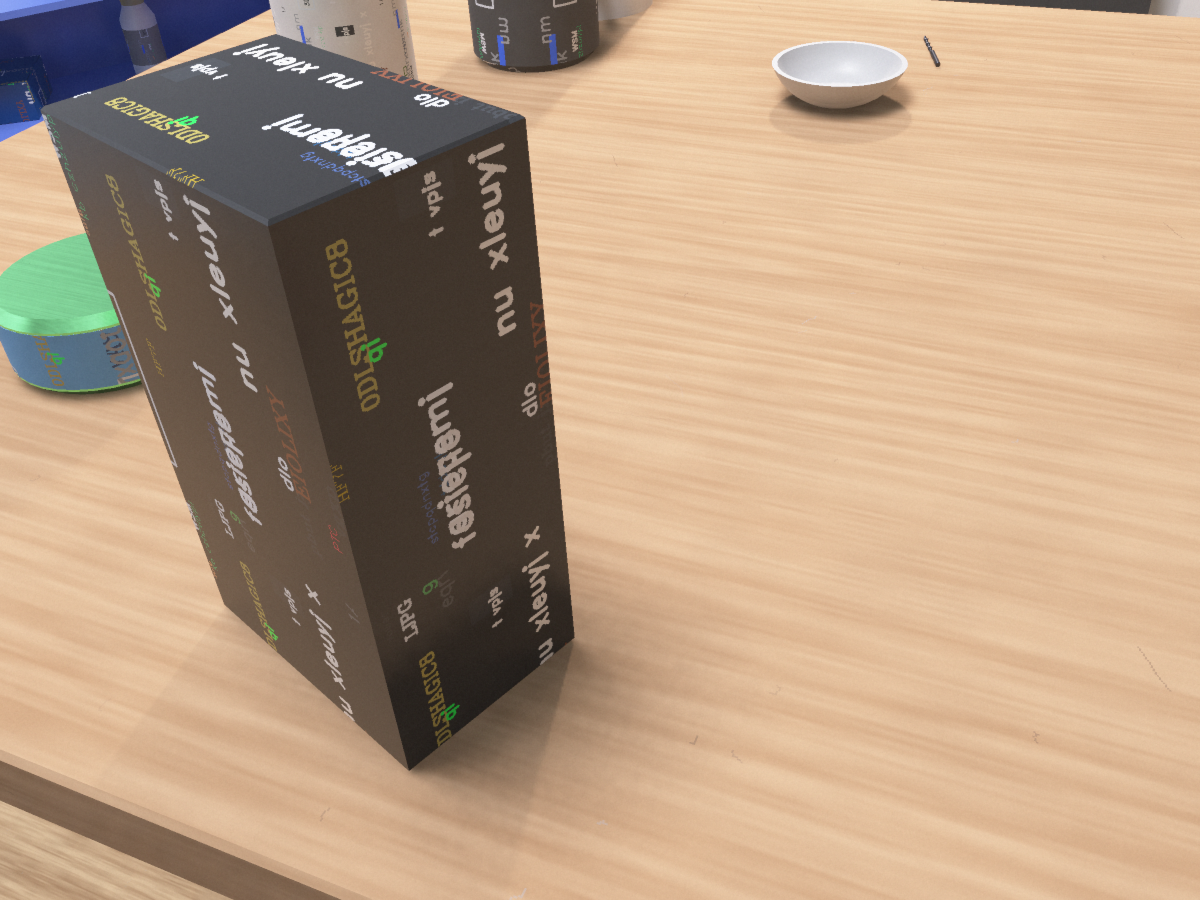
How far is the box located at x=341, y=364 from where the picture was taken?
0.22 meters.

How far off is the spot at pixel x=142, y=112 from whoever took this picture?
0.24 meters.

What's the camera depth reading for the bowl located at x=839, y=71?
0.67 meters.

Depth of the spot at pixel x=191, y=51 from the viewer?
0.78 meters.

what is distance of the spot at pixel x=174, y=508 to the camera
0.38 meters.

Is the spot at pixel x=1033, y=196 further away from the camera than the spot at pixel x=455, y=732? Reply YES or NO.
YES.

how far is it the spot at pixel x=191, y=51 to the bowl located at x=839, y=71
0.45 meters.

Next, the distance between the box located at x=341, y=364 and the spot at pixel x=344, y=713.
0.13 meters.

